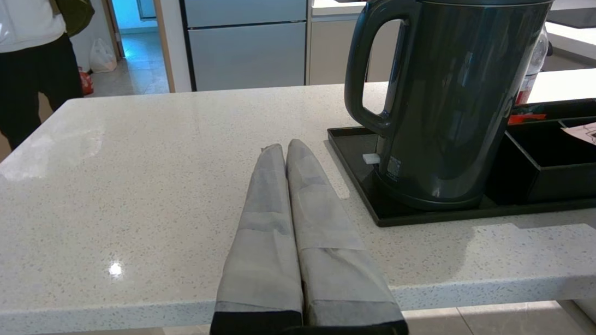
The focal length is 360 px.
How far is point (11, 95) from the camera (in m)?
1.472
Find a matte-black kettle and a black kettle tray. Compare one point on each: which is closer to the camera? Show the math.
Matte-black kettle: at (448, 90), depth ≈ 37.0 cm
Black kettle tray: at (355, 161), depth ≈ 56.1 cm
Compare the depths: 37.0 < 56.1
Closer: matte-black kettle
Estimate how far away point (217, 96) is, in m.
0.834
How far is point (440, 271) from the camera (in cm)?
37.7
